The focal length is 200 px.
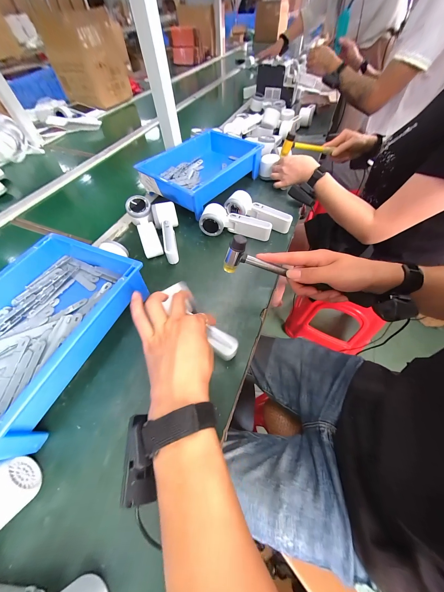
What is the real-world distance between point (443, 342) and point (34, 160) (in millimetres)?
1899

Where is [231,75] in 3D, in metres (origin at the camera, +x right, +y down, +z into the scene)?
(0.071, -1.697, 1.564)

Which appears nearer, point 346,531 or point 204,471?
point 204,471

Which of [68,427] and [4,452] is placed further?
[68,427]

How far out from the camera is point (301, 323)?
3.302 feet

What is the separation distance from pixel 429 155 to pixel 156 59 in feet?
2.154

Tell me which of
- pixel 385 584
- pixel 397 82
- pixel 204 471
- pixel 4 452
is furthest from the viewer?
pixel 397 82

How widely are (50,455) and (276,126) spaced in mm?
1082

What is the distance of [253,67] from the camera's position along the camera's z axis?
1594 millimetres

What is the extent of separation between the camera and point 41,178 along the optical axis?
913 mm

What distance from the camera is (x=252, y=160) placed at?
57.5cm

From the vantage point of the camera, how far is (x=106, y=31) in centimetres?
121.8

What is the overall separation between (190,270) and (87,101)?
1682 millimetres

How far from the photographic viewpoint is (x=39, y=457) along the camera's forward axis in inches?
10.84

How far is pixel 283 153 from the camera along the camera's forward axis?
600mm

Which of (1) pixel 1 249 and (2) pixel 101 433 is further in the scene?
(1) pixel 1 249

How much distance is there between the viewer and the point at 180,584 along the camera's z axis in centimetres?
12.9

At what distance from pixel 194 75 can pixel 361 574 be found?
294.4 centimetres

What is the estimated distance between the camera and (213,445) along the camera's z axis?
172 mm

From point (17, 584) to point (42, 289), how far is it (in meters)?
0.372

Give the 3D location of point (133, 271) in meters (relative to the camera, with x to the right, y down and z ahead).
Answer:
(-0.148, -0.042, 0.340)

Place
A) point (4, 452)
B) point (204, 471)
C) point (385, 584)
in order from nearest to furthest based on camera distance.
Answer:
point (204, 471) < point (4, 452) < point (385, 584)

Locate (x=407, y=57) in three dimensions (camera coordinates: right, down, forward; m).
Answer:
(0.602, -0.773, 0.661)
